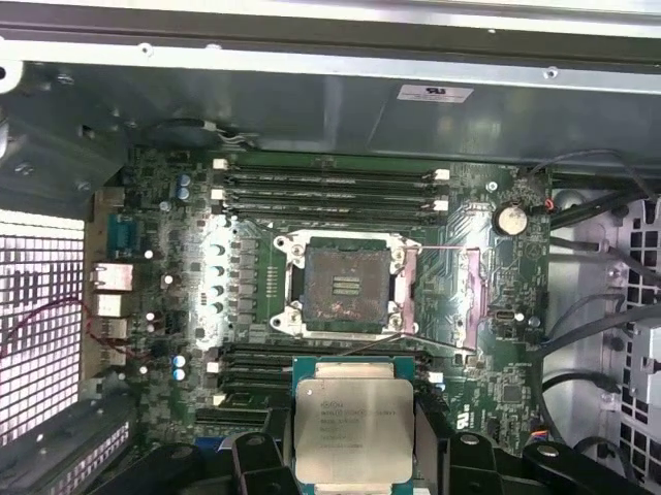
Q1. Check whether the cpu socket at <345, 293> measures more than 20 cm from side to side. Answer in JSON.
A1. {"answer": false}

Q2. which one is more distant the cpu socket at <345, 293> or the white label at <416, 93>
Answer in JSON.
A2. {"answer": "cpu socket"}

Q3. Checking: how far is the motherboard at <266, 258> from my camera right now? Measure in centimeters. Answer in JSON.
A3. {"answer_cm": 28.8}

